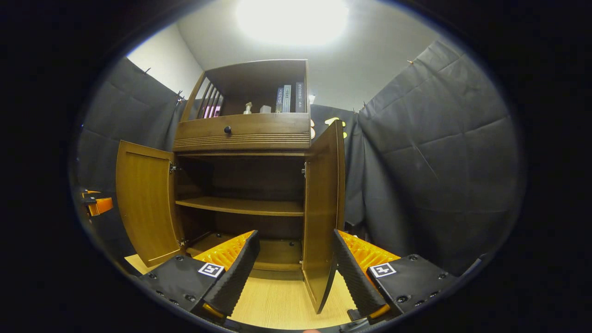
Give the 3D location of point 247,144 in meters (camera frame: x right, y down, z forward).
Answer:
(-0.163, -0.094, 0.462)

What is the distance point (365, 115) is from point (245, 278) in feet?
4.849

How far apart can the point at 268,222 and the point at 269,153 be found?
545 mm

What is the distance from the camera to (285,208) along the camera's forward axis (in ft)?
1.752

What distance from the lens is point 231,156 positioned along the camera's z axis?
49.4 centimetres

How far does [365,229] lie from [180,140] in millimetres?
1419

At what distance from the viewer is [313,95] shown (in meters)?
1.377

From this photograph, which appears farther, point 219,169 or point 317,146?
point 219,169

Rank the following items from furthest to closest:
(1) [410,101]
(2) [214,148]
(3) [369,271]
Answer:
1. (1) [410,101]
2. (2) [214,148]
3. (3) [369,271]

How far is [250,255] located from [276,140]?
0.410 metres

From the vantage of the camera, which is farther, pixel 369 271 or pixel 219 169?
pixel 219 169

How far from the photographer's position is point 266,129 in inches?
18.66

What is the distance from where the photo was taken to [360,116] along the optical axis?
130.0cm

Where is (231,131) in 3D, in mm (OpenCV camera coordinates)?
(-228, -155, 466)

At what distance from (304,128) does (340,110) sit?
1.137 metres

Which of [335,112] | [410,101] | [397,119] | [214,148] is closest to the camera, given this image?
[214,148]

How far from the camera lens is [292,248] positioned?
68.8 centimetres

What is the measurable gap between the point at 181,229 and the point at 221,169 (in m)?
0.449

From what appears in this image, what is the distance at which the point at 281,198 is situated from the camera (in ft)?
2.587

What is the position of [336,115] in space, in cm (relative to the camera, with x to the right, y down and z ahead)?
(40.2, -62.2, 136.8)

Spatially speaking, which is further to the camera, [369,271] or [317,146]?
[317,146]

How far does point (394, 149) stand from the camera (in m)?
0.787

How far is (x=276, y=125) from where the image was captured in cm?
47.9
